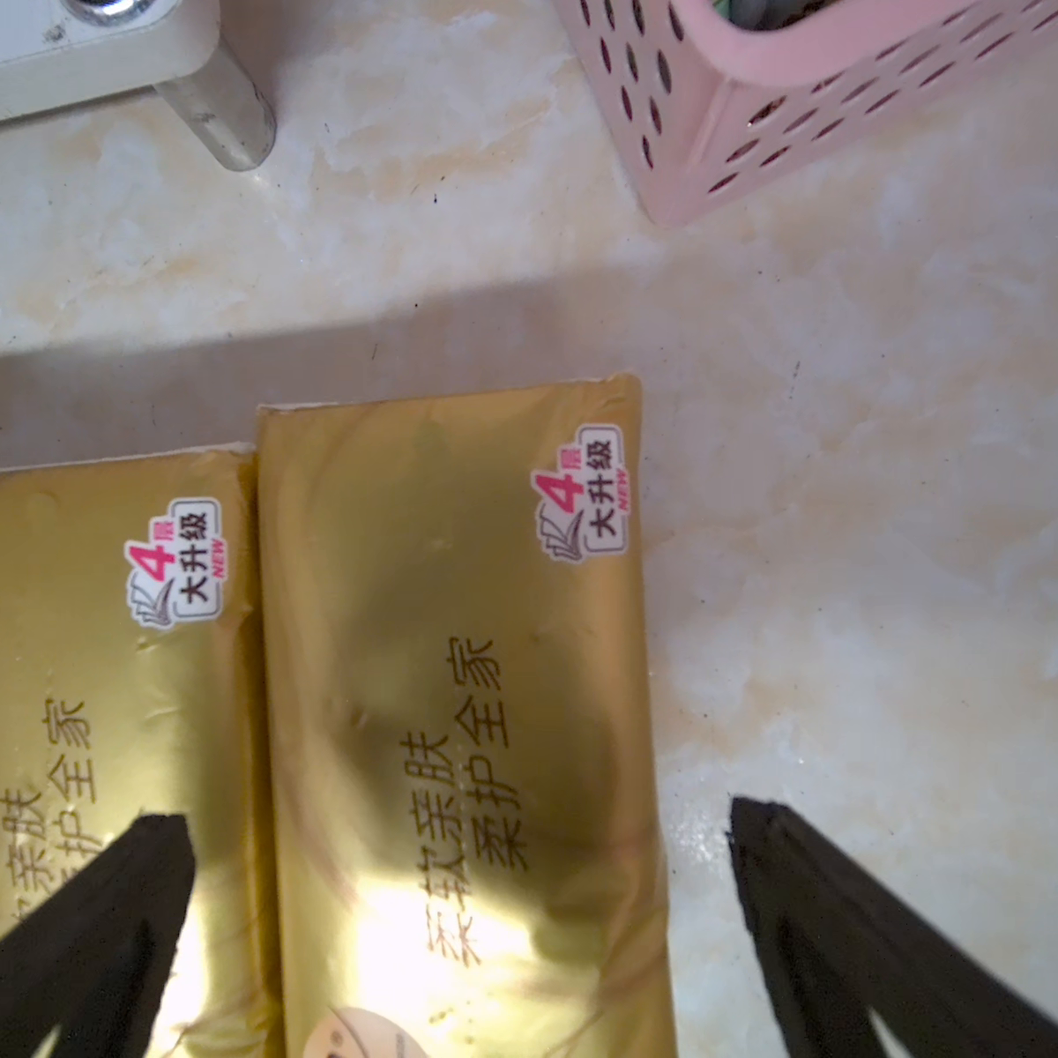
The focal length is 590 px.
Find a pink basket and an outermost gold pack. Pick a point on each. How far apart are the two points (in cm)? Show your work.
Pink basket: at (730, 104), depth ~ 12.5 cm
Outermost gold pack: at (448, 519), depth ~ 12.0 cm
Difference in the image plane ~ 10.1 cm
Depth difference = 12.5 - 12.0 = 0.5 cm
Distance = sqrt(difference in the image plane**2 + depth difference**2) = sqrt(10.1**2 + 0.5**2) = 10.1 cm
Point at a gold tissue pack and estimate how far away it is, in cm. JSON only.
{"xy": [90, 563], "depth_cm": 12.9}
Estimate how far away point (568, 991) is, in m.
0.114
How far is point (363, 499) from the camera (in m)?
0.123
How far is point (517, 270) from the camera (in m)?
0.198
